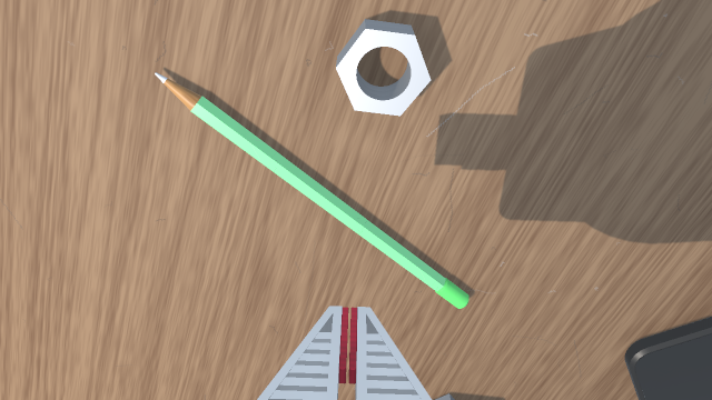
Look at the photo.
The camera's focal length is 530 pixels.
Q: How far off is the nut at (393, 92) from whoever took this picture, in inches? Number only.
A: 6.8
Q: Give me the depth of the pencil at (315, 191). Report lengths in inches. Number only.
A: 7.6
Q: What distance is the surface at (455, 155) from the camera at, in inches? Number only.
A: 7.6
